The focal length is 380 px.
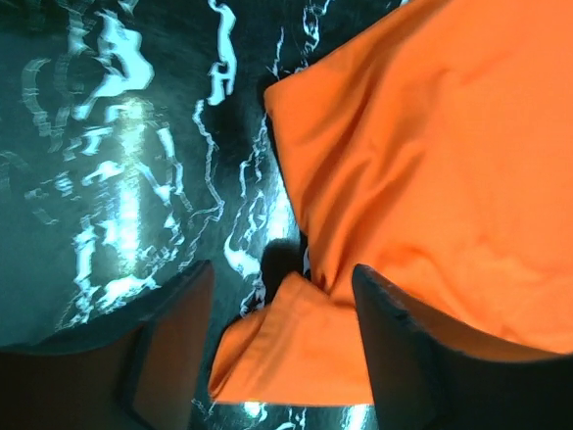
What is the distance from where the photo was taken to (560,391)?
4.2 centimetres

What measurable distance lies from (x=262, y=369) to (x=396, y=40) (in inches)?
8.85

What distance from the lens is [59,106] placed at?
8.25 inches

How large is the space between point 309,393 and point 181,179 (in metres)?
0.175

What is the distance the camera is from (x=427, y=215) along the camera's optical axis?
0.846 feet

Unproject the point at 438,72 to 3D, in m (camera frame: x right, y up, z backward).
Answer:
(0.093, 0.087, -0.233)

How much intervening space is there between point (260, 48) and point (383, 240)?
0.139 meters

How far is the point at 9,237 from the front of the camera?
22.7cm

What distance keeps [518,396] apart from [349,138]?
0.630ft

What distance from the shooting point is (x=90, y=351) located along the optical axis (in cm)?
6.1

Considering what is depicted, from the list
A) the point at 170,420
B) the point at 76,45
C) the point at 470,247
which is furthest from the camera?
the point at 470,247

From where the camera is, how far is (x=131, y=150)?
0.224 meters

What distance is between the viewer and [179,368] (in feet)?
0.332

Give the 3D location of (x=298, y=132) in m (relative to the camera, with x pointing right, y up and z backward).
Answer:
(0.007, 0.048, -0.225)

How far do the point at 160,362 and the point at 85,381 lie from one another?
0.109 ft

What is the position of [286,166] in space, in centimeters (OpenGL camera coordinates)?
(0.0, 3.0, -23.2)

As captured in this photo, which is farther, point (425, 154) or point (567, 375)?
point (425, 154)

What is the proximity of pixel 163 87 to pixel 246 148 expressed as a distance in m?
0.058

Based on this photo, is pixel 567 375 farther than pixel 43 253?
No

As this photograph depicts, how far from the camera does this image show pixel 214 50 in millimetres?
215

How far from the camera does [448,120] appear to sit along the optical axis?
0.797 feet

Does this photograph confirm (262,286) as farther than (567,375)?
Yes

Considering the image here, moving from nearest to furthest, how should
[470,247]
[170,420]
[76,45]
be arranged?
[170,420], [76,45], [470,247]
